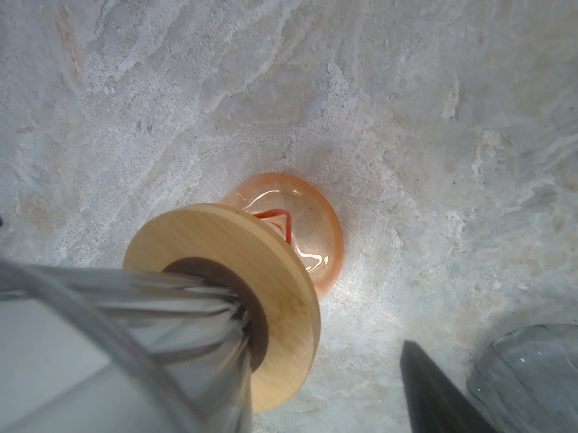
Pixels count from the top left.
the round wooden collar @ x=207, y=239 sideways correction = left 5 centimetres
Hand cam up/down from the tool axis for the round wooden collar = up
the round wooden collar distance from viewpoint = 10 centimetres
